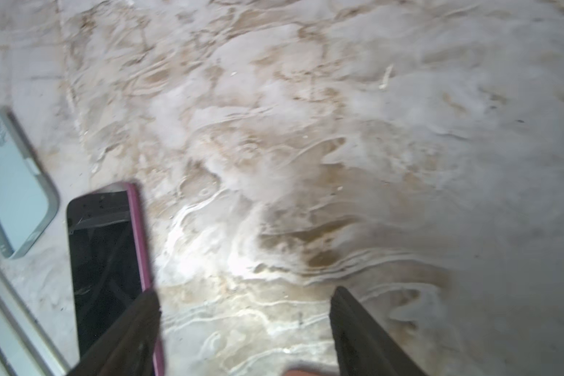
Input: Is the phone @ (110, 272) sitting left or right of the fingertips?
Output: left
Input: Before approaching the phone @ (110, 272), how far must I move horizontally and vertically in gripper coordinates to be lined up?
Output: 106 mm left, 74 mm down
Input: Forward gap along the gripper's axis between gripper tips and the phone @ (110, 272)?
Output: approx. 76 mm
